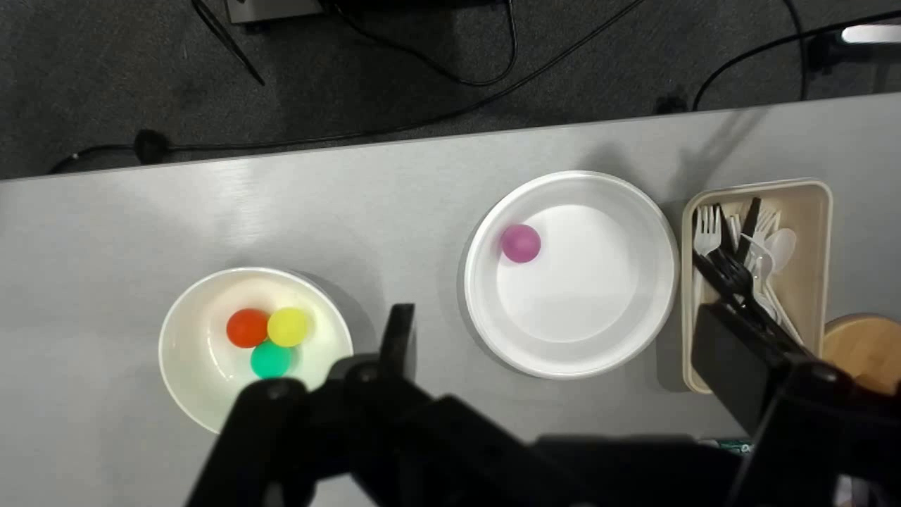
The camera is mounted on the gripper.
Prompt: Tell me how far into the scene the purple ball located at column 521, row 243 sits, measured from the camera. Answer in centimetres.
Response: 51.4 cm

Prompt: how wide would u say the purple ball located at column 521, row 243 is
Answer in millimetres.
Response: 42 mm

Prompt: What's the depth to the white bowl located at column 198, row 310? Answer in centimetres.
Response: 50.1 cm

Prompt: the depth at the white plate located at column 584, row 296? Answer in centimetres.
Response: 56.6 cm

